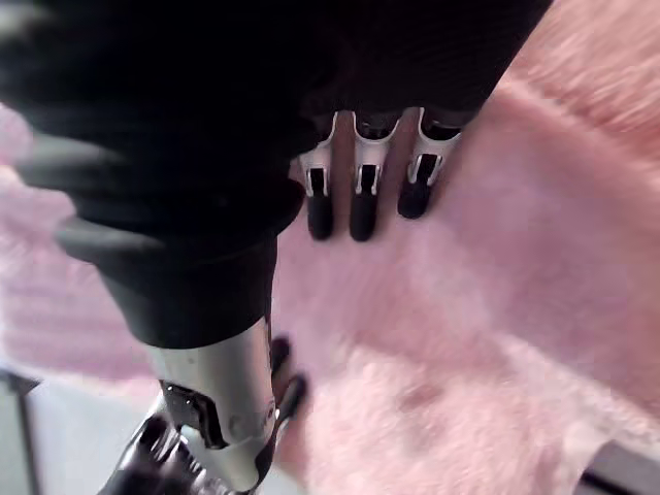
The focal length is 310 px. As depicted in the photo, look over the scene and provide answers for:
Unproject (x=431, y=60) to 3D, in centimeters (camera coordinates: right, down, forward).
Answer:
(2.4, -4.3, 6.7)

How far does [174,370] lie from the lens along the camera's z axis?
0.287 ft

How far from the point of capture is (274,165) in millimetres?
62

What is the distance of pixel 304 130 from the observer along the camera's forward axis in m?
0.061

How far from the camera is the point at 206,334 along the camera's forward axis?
0.263 feet

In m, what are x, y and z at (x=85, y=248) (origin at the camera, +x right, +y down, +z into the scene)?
(-0.046, -0.002, 0.061)

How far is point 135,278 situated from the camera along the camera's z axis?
0.066 m

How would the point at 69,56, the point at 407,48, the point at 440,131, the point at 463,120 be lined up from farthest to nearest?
the point at 440,131
the point at 463,120
the point at 407,48
the point at 69,56

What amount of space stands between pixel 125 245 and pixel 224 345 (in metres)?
0.037

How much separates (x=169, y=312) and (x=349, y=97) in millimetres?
64

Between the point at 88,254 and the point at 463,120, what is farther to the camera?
the point at 463,120

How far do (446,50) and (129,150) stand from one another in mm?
65

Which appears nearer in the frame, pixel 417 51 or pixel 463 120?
pixel 417 51

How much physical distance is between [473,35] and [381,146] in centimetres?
7.1

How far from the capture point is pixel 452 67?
6.9 centimetres

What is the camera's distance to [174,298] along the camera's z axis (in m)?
0.071

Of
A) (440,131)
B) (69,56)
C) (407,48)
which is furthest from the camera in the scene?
(440,131)

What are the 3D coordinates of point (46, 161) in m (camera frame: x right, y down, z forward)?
(-0.045, -0.016, 0.051)

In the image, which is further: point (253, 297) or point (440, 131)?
point (440, 131)

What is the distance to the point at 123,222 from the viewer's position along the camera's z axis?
58mm

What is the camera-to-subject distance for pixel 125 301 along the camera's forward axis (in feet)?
0.244

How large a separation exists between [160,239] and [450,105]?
3.05 inches
